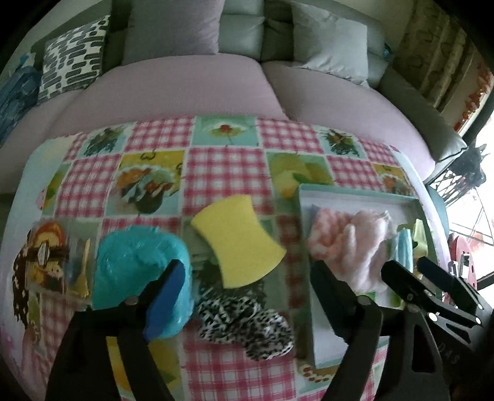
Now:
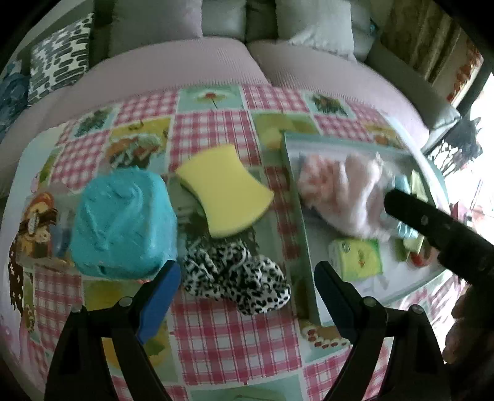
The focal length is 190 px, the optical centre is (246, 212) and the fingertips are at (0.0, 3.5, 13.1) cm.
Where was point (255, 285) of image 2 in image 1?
[263, 336]
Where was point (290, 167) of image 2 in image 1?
[302, 222]
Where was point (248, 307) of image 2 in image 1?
[255, 354]
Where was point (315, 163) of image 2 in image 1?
[325, 218]
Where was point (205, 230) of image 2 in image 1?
[218, 279]
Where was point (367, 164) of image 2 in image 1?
[375, 225]
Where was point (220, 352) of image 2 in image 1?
[226, 384]
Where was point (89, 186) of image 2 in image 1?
[108, 240]
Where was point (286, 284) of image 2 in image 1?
[290, 336]
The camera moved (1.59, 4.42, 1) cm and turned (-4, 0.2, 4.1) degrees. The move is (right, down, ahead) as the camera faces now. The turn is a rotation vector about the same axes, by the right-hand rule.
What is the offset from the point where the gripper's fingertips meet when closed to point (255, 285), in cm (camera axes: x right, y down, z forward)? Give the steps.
Match in image 1: (263, 336)
Lens distortion: too large to triangulate
Depth ≈ 14.7 cm
Right of the camera ≈ 0.8 cm
Down from the camera ≈ 5.9 cm
Offset = (right, down, depth) - fingertips = (0.8, 5.9, 14.7) - (0.0, 3.5, 13.1) = (0.8, 2.4, 1.6) cm
Between the fingers? no
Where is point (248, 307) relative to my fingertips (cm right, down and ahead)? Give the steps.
Match in image 1: (255, 354)
Lens distortion: too large to triangulate
Depth ≈ 13.7 cm
Right of the camera ≈ 0.1 cm
Down from the camera ≈ 7.5 cm
Offset = (right, down, depth) - fingertips = (0.1, 7.5, 13.7) - (0.0, 3.5, 13.1) = (0.1, 4.0, 0.6) cm
Between the fingers? no
